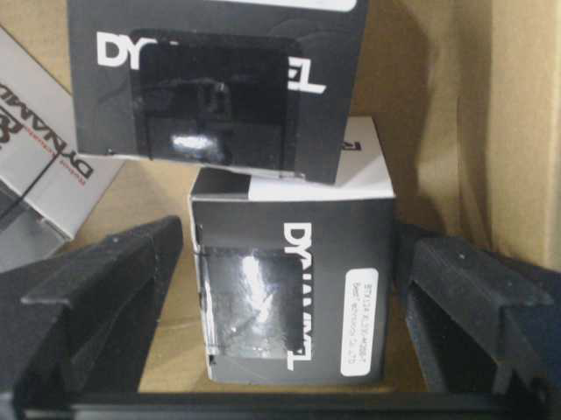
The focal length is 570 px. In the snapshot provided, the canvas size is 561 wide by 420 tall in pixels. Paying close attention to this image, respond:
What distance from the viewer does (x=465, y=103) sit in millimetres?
160

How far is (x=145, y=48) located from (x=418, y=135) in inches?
3.65

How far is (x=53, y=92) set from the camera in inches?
5.89

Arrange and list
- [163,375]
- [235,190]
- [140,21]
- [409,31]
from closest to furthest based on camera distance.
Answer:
[140,21]
[235,190]
[409,31]
[163,375]

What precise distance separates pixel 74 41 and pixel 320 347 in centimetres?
8.8

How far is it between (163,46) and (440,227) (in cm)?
11.4

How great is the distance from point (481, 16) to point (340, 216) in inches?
2.57

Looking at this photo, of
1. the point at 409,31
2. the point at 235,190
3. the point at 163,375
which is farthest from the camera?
the point at 163,375

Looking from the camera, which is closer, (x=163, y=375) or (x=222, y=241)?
(x=222, y=241)

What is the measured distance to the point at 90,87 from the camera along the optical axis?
10.4 centimetres

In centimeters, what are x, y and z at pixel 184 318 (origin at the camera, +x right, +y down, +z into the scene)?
(-3.3, 3.6, 20.5)

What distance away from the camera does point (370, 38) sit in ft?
0.506

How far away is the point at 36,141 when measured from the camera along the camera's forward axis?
135 mm

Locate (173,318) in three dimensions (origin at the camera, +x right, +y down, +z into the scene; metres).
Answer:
(-0.037, 0.036, 0.205)

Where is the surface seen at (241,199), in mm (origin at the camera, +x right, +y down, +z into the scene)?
(-8, -4, 122)

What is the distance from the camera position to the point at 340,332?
0.453 feet

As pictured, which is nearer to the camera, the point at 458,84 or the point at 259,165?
the point at 259,165

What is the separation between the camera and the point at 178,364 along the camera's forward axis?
19.0 centimetres

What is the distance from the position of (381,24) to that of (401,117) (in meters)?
0.027

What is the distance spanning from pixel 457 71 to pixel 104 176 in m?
0.101

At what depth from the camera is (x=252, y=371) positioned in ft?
0.473

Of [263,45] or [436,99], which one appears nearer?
[263,45]

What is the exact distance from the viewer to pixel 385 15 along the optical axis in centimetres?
15.1
